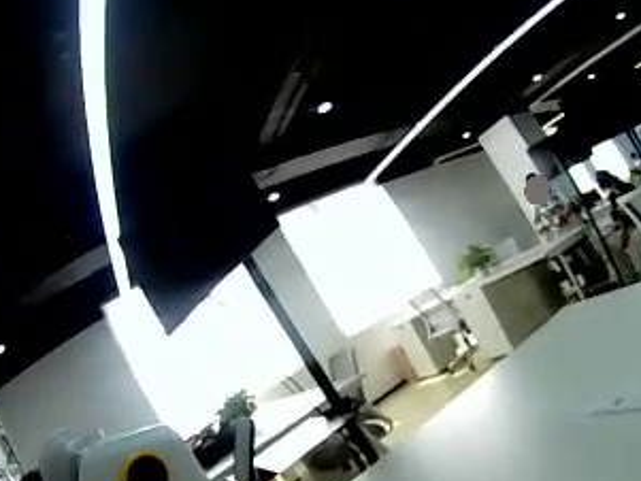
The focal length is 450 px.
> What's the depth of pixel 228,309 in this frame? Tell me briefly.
The distance from the camera to pixel 228,309 is 4.56 m.
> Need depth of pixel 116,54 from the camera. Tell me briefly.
By my estimate, pixel 116,54 is 2.38 m from the camera.
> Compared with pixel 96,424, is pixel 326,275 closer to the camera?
No
